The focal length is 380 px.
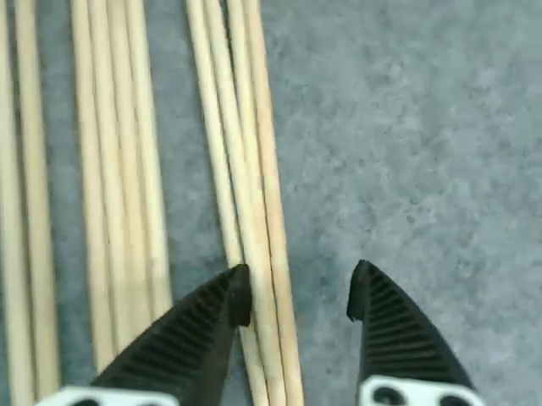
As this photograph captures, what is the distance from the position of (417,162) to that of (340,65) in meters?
0.05

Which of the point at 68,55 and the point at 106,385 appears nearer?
the point at 106,385

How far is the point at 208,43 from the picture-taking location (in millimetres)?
153

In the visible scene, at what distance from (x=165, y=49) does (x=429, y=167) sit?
0.395 feet

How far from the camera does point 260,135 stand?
5.96 inches

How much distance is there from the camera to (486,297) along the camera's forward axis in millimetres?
156

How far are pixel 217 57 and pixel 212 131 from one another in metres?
0.03

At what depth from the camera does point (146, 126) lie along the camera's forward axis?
0.14m

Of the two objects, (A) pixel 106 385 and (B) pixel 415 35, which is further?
(B) pixel 415 35

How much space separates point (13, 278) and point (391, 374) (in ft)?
0.42

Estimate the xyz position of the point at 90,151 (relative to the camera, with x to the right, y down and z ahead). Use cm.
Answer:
(-7.1, -1.9, 14.2)

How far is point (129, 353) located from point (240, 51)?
0.384ft

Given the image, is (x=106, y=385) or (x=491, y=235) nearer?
(x=106, y=385)

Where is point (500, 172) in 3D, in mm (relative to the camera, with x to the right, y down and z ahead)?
(94, -14, 165)

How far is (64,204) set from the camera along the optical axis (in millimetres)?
144

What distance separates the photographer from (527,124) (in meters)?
0.17

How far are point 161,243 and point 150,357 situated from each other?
0.06 metres

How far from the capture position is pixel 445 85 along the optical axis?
6.66 inches

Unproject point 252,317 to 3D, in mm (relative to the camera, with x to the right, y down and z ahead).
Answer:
(-11, 42, 142)

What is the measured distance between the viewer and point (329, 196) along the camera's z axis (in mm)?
157

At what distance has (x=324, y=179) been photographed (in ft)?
0.52
